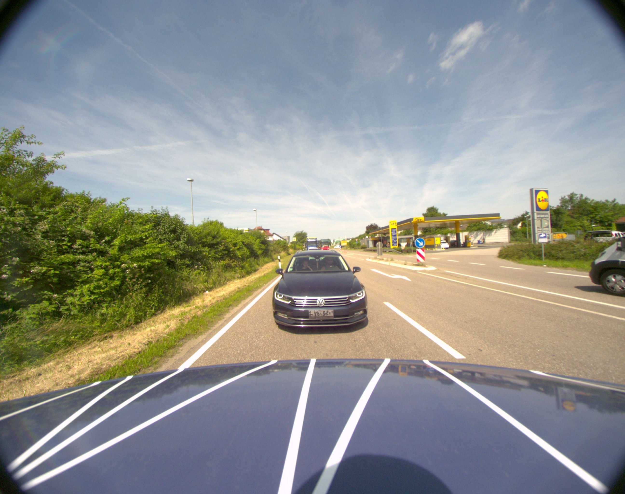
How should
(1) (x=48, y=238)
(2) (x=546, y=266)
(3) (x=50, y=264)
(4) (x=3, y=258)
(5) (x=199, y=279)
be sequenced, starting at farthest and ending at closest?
(2) (x=546, y=266)
(5) (x=199, y=279)
(1) (x=48, y=238)
(3) (x=50, y=264)
(4) (x=3, y=258)

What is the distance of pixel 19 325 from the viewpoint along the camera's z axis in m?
4.61

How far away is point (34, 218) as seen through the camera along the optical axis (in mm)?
6016

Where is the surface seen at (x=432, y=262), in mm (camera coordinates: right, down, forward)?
(9963, 1123, 18426)

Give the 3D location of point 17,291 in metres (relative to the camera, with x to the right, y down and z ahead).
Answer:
(-6.45, 0.91, 4.78)

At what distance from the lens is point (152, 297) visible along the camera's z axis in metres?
7.04

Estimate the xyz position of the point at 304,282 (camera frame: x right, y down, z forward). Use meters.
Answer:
(-0.20, 0.69, 4.55)

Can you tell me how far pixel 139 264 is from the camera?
7.03m

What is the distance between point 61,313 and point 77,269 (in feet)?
4.08

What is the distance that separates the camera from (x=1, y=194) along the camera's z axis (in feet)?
19.3

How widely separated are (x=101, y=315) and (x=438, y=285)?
35.8 feet

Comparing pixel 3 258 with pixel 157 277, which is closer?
pixel 3 258

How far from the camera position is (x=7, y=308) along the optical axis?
476 centimetres

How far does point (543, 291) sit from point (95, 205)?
52.1 feet

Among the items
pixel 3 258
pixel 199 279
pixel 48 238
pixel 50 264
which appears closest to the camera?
pixel 3 258

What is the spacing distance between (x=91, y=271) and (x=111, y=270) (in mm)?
412

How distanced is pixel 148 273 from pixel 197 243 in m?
5.59

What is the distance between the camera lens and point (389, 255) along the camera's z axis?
102ft

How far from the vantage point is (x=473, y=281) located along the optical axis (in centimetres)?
913

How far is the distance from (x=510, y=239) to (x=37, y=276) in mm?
66313

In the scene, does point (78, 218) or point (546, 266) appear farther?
point (546, 266)

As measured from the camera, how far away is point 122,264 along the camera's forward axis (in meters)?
6.43

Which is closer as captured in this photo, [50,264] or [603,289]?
[50,264]
